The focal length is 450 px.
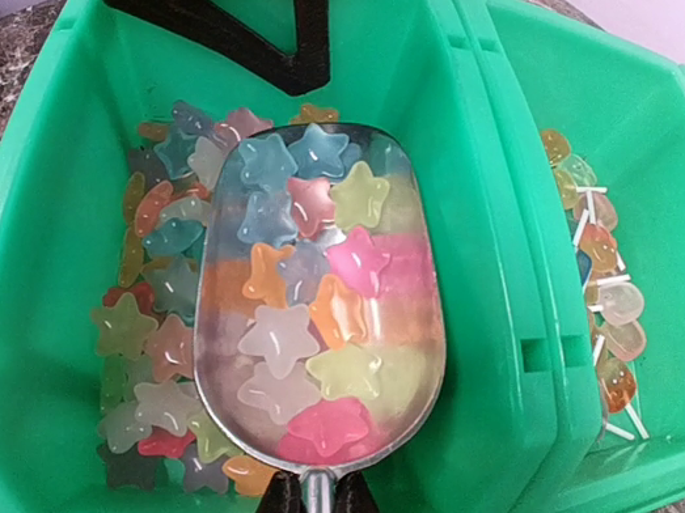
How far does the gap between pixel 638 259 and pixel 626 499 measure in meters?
0.111

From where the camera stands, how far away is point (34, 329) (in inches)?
3.29

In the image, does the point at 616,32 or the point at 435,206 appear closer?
the point at 435,206

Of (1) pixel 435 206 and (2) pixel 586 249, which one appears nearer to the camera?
(1) pixel 435 206

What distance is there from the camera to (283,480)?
8.5 centimetres

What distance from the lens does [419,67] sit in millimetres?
133

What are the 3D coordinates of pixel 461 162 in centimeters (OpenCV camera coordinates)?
(3.0, -2.3, 10.7)

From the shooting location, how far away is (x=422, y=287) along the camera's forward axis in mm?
104

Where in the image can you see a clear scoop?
(321, 296)

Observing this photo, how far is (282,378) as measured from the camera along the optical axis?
9.4 centimetres

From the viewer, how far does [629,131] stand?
0.577ft

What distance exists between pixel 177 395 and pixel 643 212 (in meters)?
0.204

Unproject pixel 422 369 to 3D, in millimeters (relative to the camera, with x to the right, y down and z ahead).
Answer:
(17, 24, 94)

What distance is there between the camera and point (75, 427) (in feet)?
0.321

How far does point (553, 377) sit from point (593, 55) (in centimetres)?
13.7

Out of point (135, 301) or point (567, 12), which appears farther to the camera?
point (567, 12)

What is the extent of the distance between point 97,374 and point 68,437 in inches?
0.98

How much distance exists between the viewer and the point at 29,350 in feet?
0.264
